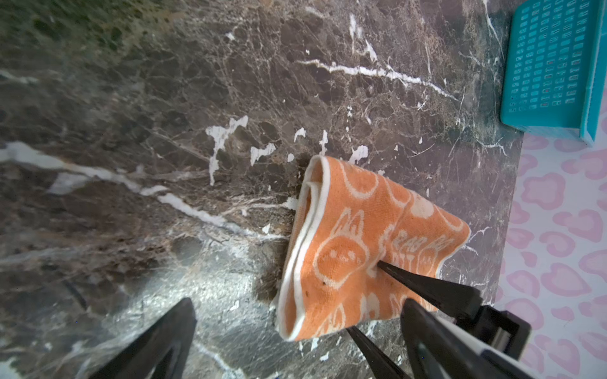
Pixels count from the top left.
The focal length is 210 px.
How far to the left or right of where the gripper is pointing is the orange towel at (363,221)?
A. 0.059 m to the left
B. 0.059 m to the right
B
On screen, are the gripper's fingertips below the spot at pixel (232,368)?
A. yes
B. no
B
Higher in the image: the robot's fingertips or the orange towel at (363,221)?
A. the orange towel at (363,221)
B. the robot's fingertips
A
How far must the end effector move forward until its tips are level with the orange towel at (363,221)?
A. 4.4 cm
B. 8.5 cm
B
